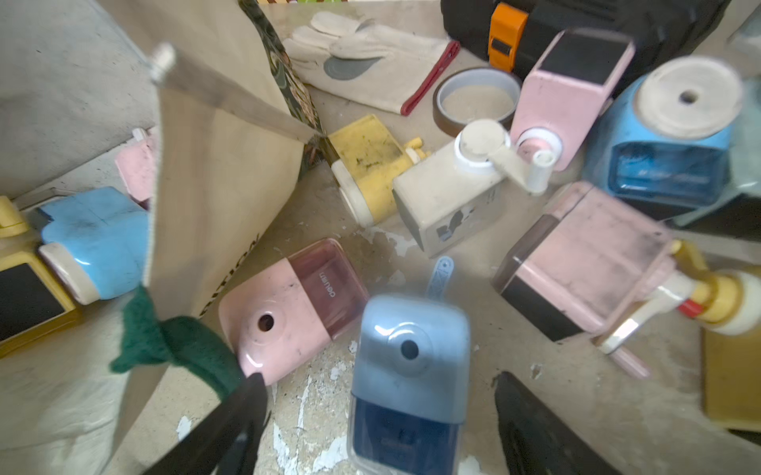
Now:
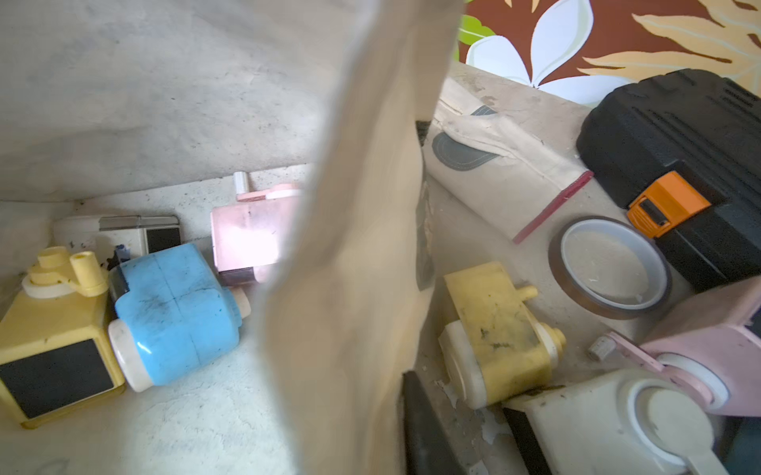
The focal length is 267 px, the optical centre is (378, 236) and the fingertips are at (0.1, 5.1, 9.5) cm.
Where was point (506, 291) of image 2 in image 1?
[377, 130]
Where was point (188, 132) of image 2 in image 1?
[70, 92]
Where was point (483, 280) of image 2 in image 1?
[358, 128]
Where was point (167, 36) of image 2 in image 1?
out of view
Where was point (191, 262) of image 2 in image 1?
[112, 197]
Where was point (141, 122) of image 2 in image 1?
[20, 89]
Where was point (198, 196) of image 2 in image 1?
[111, 167]
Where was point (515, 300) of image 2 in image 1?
[383, 133]
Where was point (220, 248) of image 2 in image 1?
[131, 184]
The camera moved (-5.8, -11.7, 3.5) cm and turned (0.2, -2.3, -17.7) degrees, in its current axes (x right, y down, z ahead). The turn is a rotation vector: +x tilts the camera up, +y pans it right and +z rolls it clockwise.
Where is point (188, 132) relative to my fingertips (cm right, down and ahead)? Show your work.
In image 1: (70, 92)
Lens distortion: small
Corrected for the turn = (70, 92) rotated by (-0.2, 2.3, 17.7) degrees = (149, 17)
Disparity in y = 17 - 132 = -115 px
Pixels from centre = 17 - 236 = -219 px
Depth = (focal length × move down - pixels from centre × move ahead) / disparity = (267 × (-11.7) - (-219) × 3.5) / (-115) = (-3123.9 - (-766.5)) / (-115) = -2357.4 / (-115) = 20.5 cm
Right of the camera ≈ -14.7 cm
Down from the camera ≈ -7.5 cm
From the fingertips = (right, down, depth) - fingertips = (-14.7, -7.5, 20.5) - (0.1, 5.1, 9.5) = (-14.8, -12.6, 11.0) cm
If I closed now, would that point be between the fingertips? no
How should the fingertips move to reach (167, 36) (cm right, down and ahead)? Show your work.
In image 1: out of view, so can't triangulate
Depth ≈ 12.7 cm
Right of the camera ≈ -10.1 cm
Down from the camera ≈ -8.9 cm
From the fingertips = (right, down, depth) - fingertips = (-10.1, -8.9, 12.7) - (0.1, 5.1, 9.5) = (-10.2, -14.0, 3.2) cm
If I closed now, would that point be between the fingertips? no
